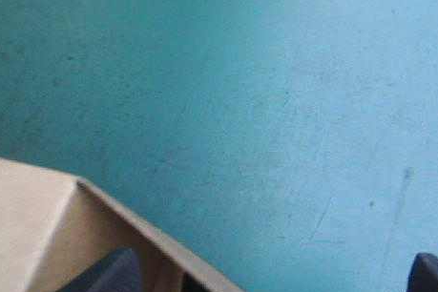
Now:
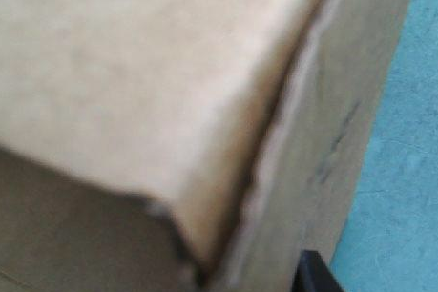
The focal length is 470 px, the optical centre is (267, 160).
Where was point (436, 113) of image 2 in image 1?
[207, 174]
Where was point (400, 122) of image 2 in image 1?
[185, 185]
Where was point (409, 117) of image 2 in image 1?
[190, 180]
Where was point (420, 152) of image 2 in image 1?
[199, 204]
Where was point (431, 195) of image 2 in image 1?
[207, 232]
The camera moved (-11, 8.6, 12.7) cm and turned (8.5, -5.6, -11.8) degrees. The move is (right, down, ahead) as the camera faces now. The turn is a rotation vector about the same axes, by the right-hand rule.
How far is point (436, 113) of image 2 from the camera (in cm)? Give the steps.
Match in image 1: (207, 174)
Lens distortion: small
Corrected for the turn = (207, 174) rotated by (-8.5, 5.6, 11.8) degrees = (244, 236)
Disparity in x = 244 - 436 = -192 px
Pixels from centre = 244 - 267 = -23 px
Depth = (focal length * move right - pixels from centre * move ahead) / disparity = (470 * (-11) - (-23) * 12.7) / (-192) = (-5170 - (-292.1)) / (-192) = -4877.9 / (-192) = 25.4 cm
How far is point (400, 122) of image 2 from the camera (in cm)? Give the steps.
Match in image 1: (185, 185)
Lens distortion: small
Corrected for the turn = (185, 185) rotated by (-8.5, 5.6, 11.8) degrees = (220, 242)
Disparity in x = 220 - 400 = -180 px
Pixels from centre = 220 - 267 = -47 px
Depth = (focal length * move right - pixels from centre * move ahead) / disparity = (470 * (-11) - (-47) * 12.7) / (-180) = (-5170 - (-596.9)) / (-180) = -4573.1 / (-180) = 25.4 cm
